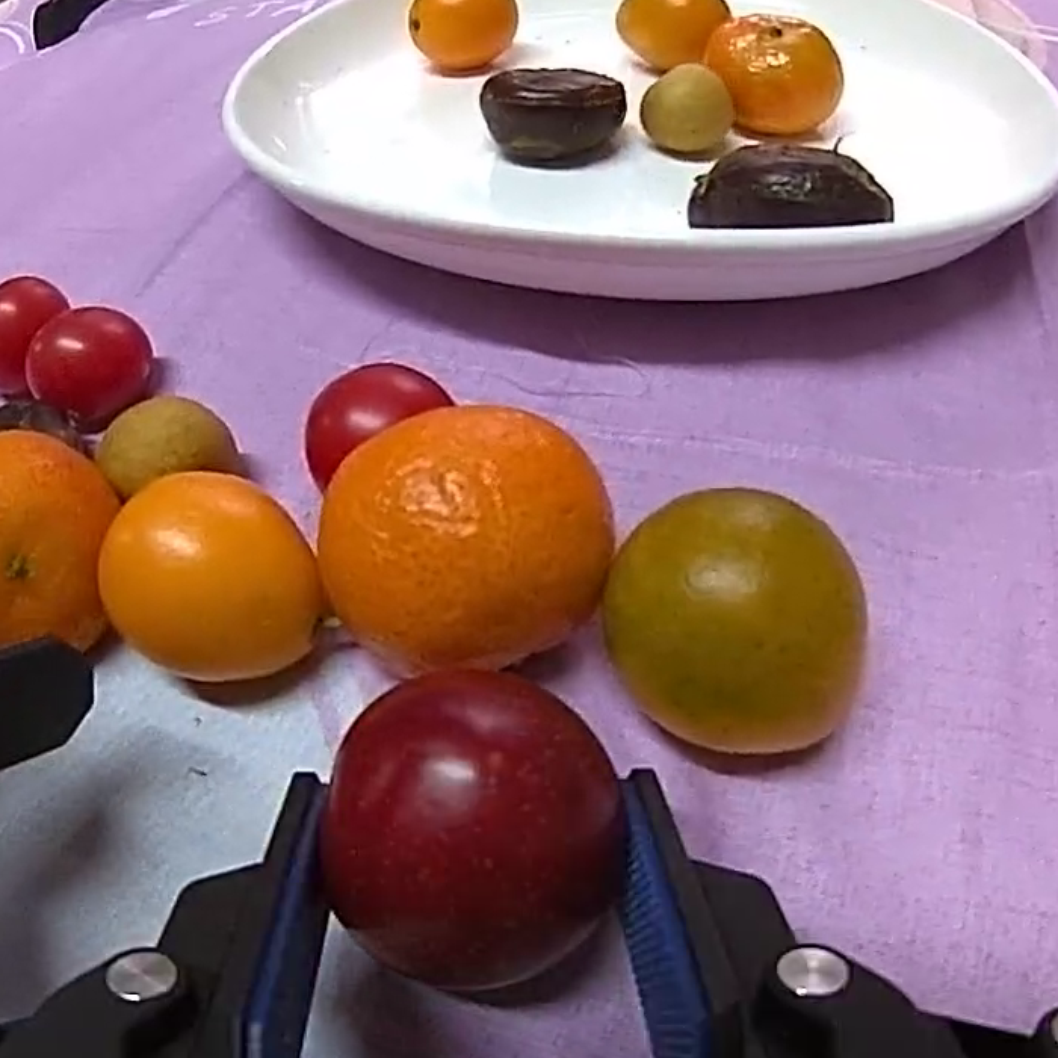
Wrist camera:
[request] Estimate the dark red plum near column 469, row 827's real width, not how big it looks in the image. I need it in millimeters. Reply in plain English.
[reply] A gripper closing on the dark red plum near column 469, row 827 needs an opening of about 35 millimeters.
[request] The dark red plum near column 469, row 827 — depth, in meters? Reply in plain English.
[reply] The z-distance from the camera to the dark red plum near column 469, row 827 is 0.095 meters.
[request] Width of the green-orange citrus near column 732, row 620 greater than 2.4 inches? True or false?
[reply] false
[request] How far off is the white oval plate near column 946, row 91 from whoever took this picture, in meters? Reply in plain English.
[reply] The depth of the white oval plate near column 946, row 91 is 0.250 meters.
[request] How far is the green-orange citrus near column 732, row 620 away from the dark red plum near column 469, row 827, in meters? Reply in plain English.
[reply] The green-orange citrus near column 732, row 620 and the dark red plum near column 469, row 827 are 0.045 meters apart.
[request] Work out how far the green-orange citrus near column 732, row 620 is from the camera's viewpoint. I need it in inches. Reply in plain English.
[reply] The camera sees the green-orange citrus near column 732, row 620 at a depth of 4.6 inches.
